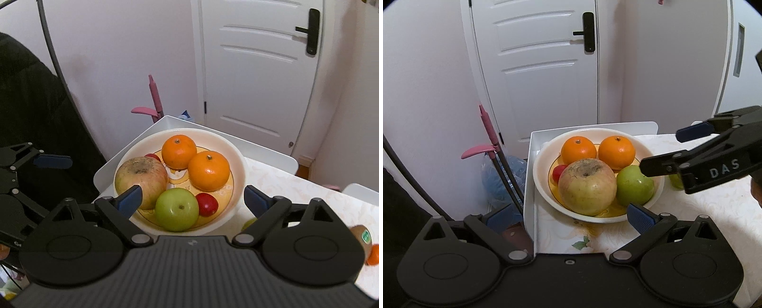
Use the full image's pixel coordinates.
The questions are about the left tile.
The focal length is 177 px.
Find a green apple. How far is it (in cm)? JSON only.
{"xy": [176, 210], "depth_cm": 18.8}
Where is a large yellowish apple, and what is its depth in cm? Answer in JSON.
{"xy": [142, 177], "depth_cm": 20.5}
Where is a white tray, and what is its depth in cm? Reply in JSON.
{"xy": [104, 175], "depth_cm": 26.6}
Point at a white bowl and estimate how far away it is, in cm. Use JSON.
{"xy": [239, 161], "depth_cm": 26.6}
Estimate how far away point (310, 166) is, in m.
1.152
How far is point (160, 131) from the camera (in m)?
0.350
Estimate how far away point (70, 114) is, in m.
0.469
